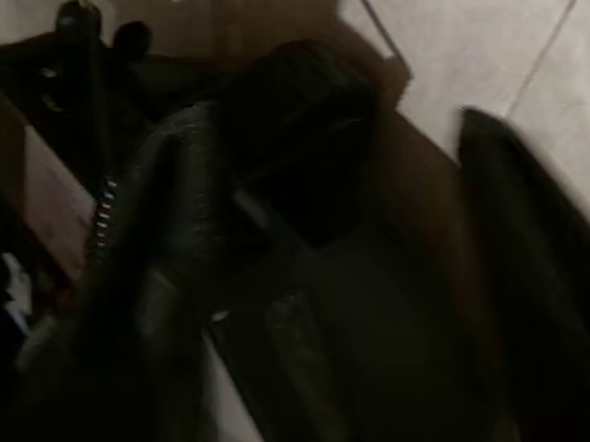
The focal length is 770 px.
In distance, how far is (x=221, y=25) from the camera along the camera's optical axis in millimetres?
674

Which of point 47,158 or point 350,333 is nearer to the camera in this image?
point 47,158

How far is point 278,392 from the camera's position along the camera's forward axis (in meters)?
0.395

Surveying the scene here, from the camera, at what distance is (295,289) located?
1.328 feet

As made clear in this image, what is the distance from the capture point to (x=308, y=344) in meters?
0.407

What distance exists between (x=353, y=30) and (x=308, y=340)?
261 mm

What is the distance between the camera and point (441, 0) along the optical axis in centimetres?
49.8

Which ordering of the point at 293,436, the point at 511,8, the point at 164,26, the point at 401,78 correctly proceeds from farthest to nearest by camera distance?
1. the point at 164,26
2. the point at 401,78
3. the point at 511,8
4. the point at 293,436

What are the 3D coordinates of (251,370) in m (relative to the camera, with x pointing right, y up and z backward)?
(-0.022, -0.073, -0.384)

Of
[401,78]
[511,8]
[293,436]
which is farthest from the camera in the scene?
[401,78]

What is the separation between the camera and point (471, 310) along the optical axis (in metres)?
0.588

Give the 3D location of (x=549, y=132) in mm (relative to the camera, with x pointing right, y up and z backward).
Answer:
(159, 56, -485)

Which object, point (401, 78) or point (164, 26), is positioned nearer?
point (401, 78)

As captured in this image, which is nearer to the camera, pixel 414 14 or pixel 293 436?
pixel 293 436

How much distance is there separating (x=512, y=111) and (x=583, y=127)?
0.048 meters

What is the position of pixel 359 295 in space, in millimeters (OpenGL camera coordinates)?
(41, -48, -513)

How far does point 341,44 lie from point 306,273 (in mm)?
235

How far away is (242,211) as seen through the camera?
0.435 meters

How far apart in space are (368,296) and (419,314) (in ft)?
0.188

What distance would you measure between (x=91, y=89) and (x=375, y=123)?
23.1 centimetres

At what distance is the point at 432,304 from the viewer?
57.8cm

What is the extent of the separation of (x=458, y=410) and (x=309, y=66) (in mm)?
261

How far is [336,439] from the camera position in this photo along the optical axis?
1.377ft
